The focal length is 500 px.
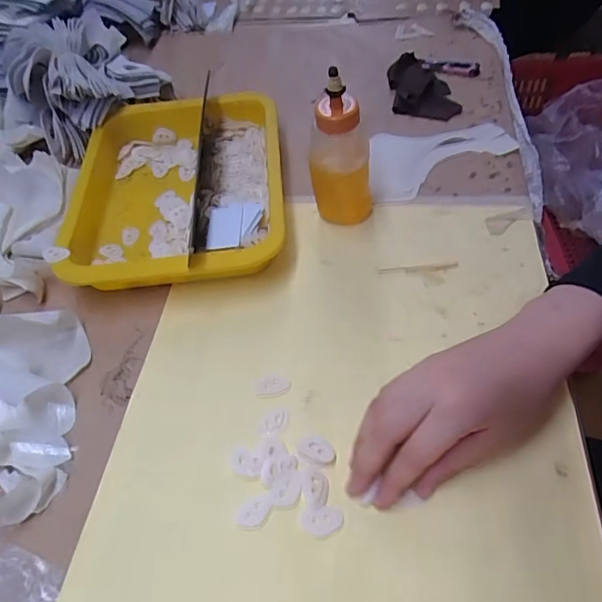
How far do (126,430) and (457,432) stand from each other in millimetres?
225

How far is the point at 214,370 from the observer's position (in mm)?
376

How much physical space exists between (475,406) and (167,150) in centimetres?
42.0

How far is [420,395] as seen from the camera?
297 millimetres

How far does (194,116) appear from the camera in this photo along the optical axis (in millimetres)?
540

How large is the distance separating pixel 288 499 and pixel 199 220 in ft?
0.81

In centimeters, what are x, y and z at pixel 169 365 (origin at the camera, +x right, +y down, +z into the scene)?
(-10.1, 5.0, 38.4)

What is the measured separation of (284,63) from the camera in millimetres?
635

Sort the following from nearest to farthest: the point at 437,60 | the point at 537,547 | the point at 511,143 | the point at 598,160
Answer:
the point at 537,547
the point at 511,143
the point at 437,60
the point at 598,160

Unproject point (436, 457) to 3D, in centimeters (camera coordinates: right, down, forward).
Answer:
(7.9, 9.2, 29.3)

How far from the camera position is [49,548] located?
1.021 feet

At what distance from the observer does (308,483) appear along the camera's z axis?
1.057ft

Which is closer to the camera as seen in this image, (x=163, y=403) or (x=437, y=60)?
(x=163, y=403)

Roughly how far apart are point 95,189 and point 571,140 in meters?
0.78

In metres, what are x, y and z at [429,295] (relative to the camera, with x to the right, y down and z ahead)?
(0.104, -0.005, 0.407)

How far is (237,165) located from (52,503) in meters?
0.34

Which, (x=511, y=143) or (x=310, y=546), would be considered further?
(x=511, y=143)

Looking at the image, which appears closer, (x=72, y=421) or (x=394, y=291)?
(x=72, y=421)

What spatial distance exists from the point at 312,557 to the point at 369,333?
0.16 meters

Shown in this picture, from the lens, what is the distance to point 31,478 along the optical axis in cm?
33.2

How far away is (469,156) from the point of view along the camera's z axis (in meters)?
0.50

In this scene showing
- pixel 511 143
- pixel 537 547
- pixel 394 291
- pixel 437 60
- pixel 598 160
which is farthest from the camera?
pixel 598 160

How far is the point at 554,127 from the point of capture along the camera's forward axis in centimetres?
84.4
